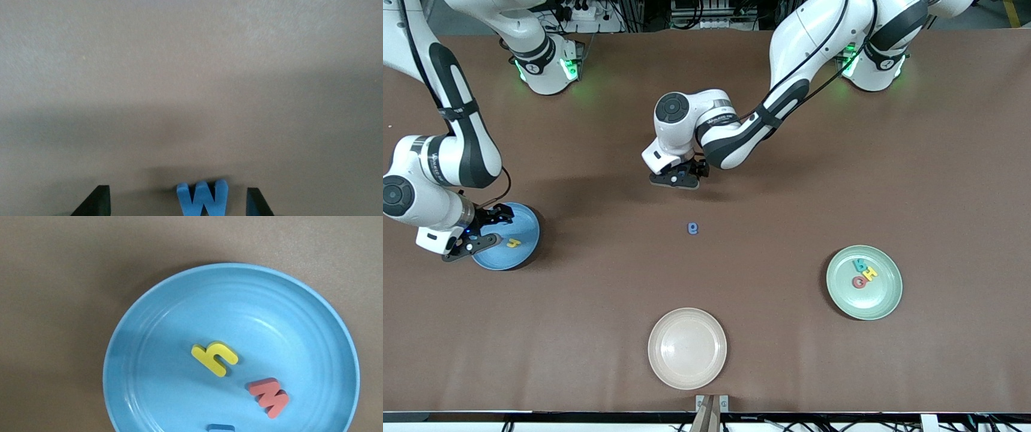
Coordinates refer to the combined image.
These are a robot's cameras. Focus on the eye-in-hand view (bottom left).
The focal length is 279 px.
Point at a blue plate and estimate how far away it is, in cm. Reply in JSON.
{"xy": [139, 383], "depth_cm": 22.9}
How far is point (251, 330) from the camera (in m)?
0.220
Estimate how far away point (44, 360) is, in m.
0.233
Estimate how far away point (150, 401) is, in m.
0.235
